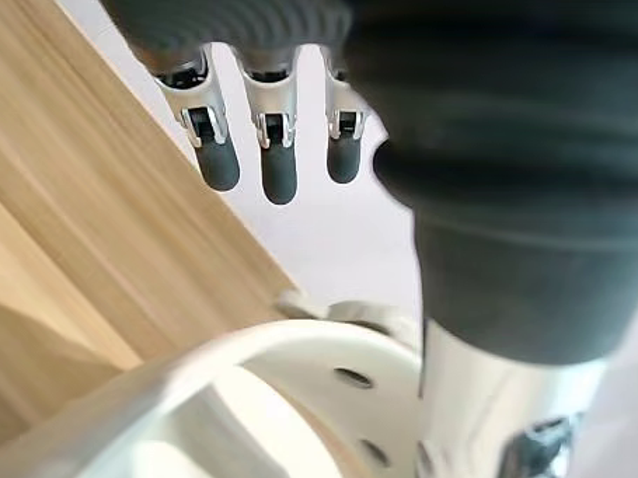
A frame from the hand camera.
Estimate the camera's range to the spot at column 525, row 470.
2.8in
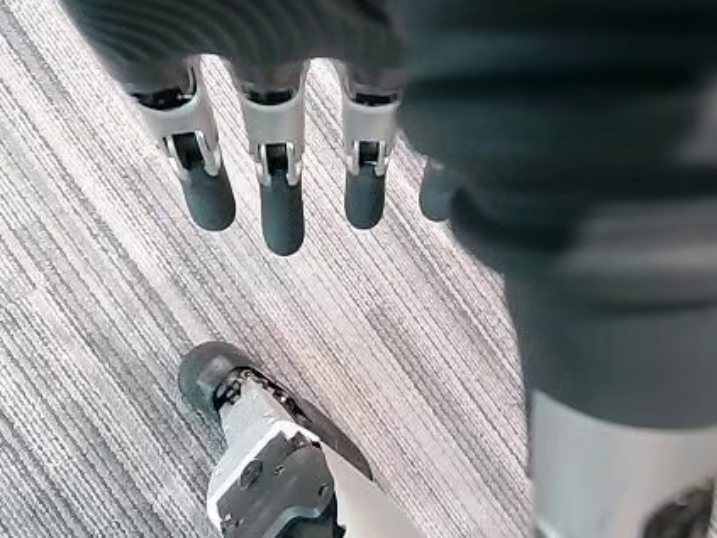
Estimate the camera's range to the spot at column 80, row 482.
17.0in
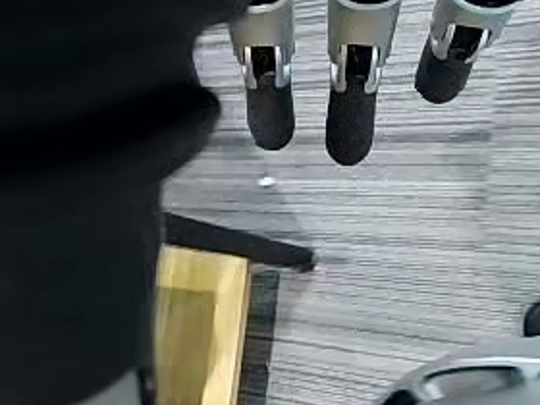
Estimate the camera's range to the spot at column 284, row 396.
24.8in
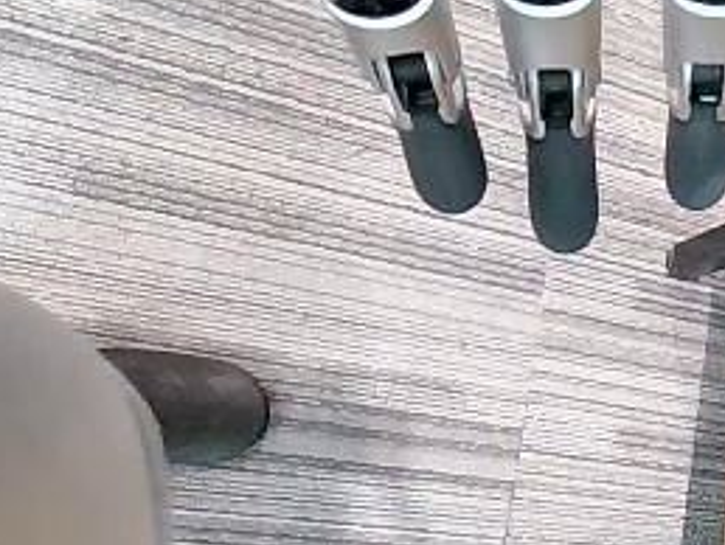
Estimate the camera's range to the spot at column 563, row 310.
23.0in
